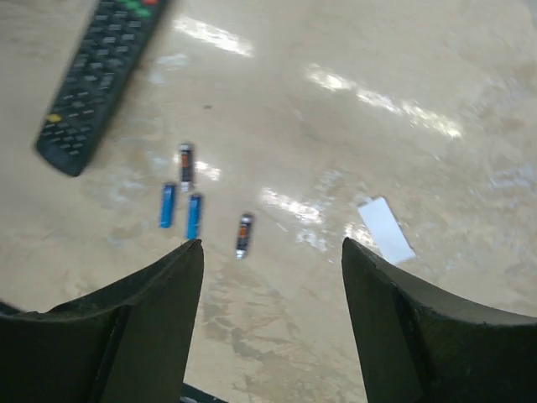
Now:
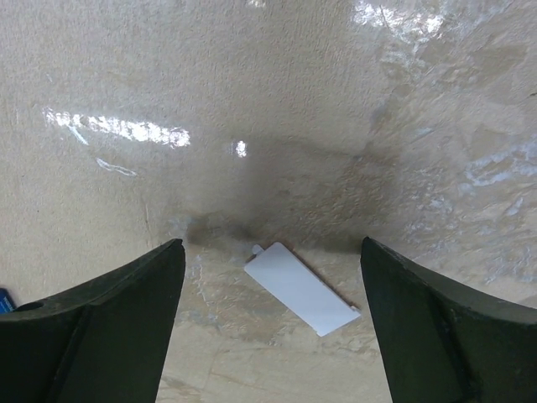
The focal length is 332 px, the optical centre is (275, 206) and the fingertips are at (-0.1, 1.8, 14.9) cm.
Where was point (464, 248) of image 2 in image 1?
[482, 222]
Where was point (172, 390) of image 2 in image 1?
[268, 298]
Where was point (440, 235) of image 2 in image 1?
[471, 211]
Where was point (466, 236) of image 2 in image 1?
[485, 215]
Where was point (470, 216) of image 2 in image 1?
[489, 203]
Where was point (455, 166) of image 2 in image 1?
[485, 172]
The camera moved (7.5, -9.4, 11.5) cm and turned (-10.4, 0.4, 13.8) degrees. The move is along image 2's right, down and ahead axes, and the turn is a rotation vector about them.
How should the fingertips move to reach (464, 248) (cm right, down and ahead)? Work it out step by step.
In image 1: (482, 222)
Lens distortion: small
Corrected for the turn = (482, 222) rotated by (10.4, -0.4, -13.8) degrees = (474, 111)
Disparity in y = 111 - 248 = -137 px
Pixels from centre = 111 - 206 = -95 px
Depth = (focal length × move down - pixels from centre × move ahead) / disparity = (332 × (-9.4) - (-95) × 11.5) / (-137) = (-3120.8 - (-1092.5)) / (-137) = -2028.3 / (-137) = 14.8 cm
Right of the camera ≈ 8.6 cm
Down from the camera ≈ 1.9 cm
Offset = (right, down, depth) - fingertips = (8.6, 1.9, 14.8) - (-0.1, 1.8, 14.9) = (8.7, 0.1, -0.1) cm
Would the fingertips close on that exact spot? no
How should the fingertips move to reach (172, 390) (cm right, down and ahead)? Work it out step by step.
In image 1: (268, 298)
Lens distortion: small
Corrected for the turn = (268, 298) rotated by (10.4, -0.4, -13.8) degrees = (280, 235)
Disparity in y = 235 - 390 = -155 px
Pixels from centre = 235 - 206 = 29 px
Depth = (focal length × move down - pixels from centre × move ahead) / disparity = (332 × (-9.4) - 29 × 11.5) / (-155) = (-3120.8 - 333.5) / (-155) = -3454.3 / (-155) = 22.3 cm
Right of the camera ≈ -7.0 cm
Down from the camera ≈ 12.6 cm
Offset = (right, down, depth) - fingertips = (-7.0, 12.6, 22.3) - (-0.1, 1.8, 14.9) = (-6.9, 10.8, 7.4) cm
Would the fingertips close on that exact spot? no
